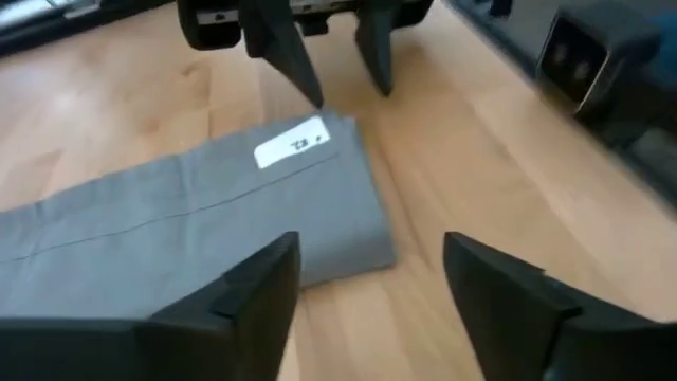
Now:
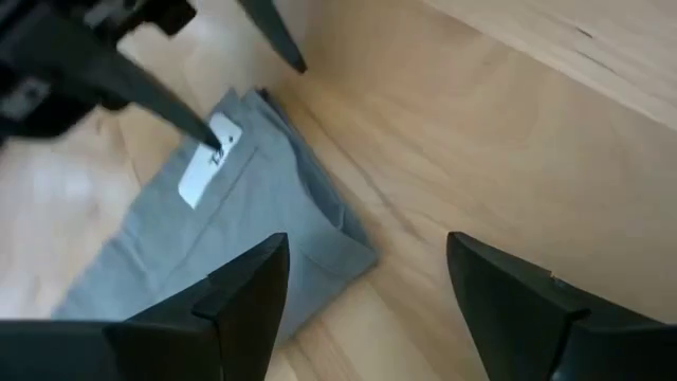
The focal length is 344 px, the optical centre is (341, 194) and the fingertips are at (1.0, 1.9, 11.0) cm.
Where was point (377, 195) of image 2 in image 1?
[407, 226]
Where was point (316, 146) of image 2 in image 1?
[376, 170]
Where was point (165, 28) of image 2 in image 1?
[306, 30]
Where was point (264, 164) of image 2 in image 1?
[337, 166]
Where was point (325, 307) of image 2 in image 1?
[340, 278]
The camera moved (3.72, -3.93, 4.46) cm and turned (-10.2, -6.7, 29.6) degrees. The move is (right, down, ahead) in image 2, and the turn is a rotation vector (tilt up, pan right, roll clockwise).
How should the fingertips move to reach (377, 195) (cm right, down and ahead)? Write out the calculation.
Match in image 1: (407, 226)
Lens distortion: small
Corrected for the turn = (407, 226) rotated by (10.2, 6.7, -29.6) degrees = (441, 118)
Parallax in y = 118 − 195 = -77 px
Pixels from centre = 118 − 194 = -76 px
Depth = (focal length × move down − pixels from centre × move ahead) / parallax = (344 × (-3.93) − (-76) × 4.46) / (-77) = (-1351.92 − (-338.96)) / (-77) = -1012.96 / (-77) = 13.2 cm
Right of the camera = (x − centre x) × depth / focal length = (377 − 341) × 13.2 / 344 = 1.4 cm
Down from the camera = (y − centre y) × depth / focal length = (195 − 194) × 13.2 / 344 = 0.0 cm
From the fingertips = (right, down, depth) − fingertips = (1.4, 0.0, 13.2) − (1.0, 1.9, 11.0) = (0.4, -1.9, 2.2) cm
If I closed now, would that point be between the fingertips? no
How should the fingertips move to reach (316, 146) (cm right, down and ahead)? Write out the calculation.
Match in image 1: (376, 170)
Lens distortion: small
Corrected for the turn = (376, 170) rotated by (10.2, 6.7, -29.6) degrees = (384, 83)
Parallax in x = 384 − 316 = 68 px
Pixels from centre = 384 − 341 = 43 px
Depth = (focal length × move right − pixels from centre × move ahead) / parallax = (344 × 3.72 − 43 × 4.46) / 68 = (1279.68 − 191.78) / 68 = 1087.9 / 68 = 16.0 cm
Right of the camera = (x − centre x) × depth / focal length = (316 − 341) × 16.0 / 344 = -1.2 cm
Down from the camera = (y − centre y) × depth / focal length = (146 − 194) × 16.0 / 344 = -2.2 cm
From the fingertips = (right, down, depth) − fingertips = (-1.2, -2.2, 16.0) − (1.0, 1.9, 11.0) = (-2.2, -4.1, 5.0) cm
If I closed now, would that point be between the fingertips? no
